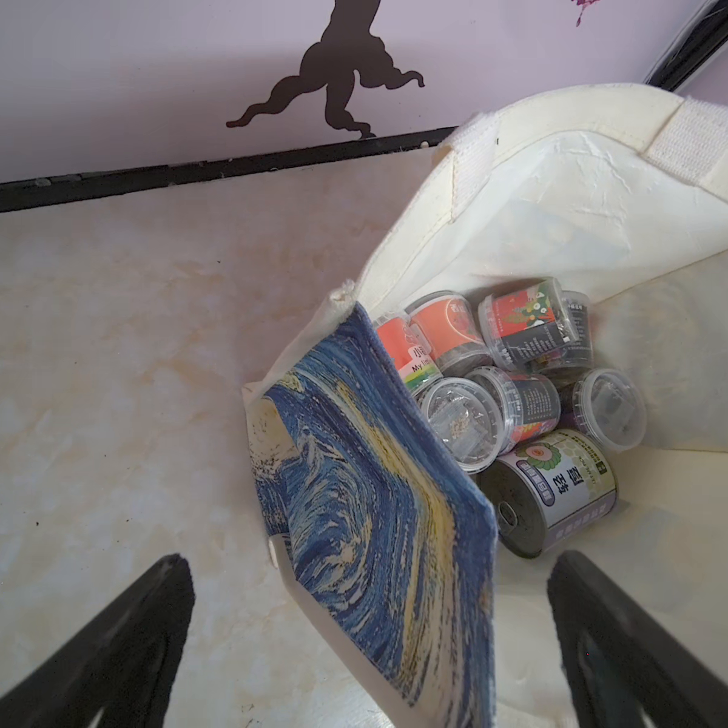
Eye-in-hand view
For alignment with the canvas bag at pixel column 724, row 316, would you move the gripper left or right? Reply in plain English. With respect to the fingers, the canvas bag at pixel column 724, row 316 is located on the right.
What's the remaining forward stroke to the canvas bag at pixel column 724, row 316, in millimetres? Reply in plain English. The canvas bag at pixel column 724, row 316 lies ahead of the gripper tips, along the gripper axis, by 220 mm.
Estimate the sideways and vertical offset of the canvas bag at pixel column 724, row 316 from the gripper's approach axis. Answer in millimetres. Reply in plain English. To center the canvas bag at pixel column 724, row 316 on the tool axis, the gripper moves 270 mm right and 29 mm down.
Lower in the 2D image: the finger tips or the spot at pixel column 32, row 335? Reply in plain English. The finger tips are lower in the 2D image.
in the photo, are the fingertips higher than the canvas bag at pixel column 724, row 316 No.
